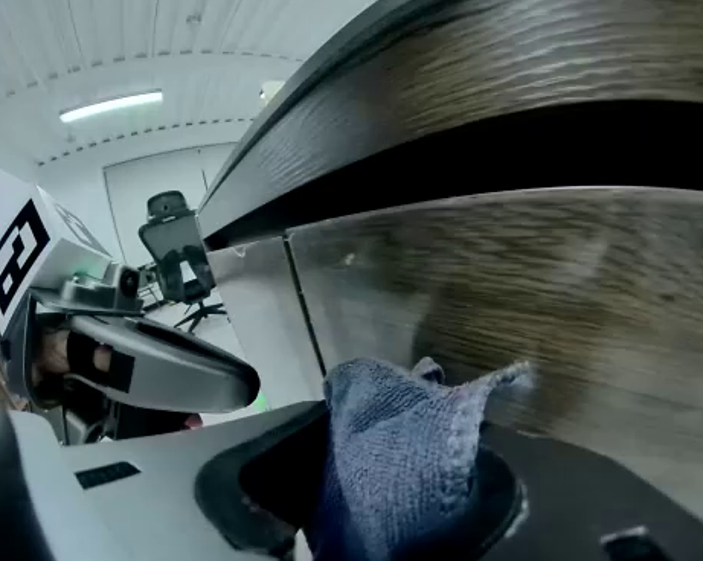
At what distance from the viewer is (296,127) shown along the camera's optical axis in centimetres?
12.5

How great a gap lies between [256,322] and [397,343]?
269 mm

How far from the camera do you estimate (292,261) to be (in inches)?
7.62

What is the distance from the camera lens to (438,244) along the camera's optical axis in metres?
0.094

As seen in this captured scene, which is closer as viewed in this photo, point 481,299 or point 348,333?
point 481,299

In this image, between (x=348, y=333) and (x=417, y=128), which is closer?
(x=417, y=128)

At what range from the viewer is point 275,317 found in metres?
0.269

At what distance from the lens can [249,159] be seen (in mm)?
182

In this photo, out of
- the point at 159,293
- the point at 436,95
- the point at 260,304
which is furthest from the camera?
the point at 159,293

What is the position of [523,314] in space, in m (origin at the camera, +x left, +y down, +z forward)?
(-0.066, 0.013, 0.076)

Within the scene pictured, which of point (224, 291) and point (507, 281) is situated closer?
point (507, 281)

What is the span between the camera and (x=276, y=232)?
0.663 feet

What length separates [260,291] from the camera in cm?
27.6

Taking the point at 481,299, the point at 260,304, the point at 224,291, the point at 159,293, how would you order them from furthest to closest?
the point at 159,293 → the point at 224,291 → the point at 260,304 → the point at 481,299

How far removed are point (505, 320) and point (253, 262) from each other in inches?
9.97

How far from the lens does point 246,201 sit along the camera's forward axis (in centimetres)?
21.3

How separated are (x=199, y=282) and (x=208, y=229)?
161.7cm

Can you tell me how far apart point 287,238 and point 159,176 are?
466.6 cm

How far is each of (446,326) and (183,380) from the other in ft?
0.430

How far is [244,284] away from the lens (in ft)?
1.031

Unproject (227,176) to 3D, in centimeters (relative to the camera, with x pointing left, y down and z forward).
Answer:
(13.8, -11.7, 23.1)

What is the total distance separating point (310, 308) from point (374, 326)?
0.073 meters

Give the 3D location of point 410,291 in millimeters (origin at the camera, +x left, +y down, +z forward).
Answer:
(-30, 6, 113)
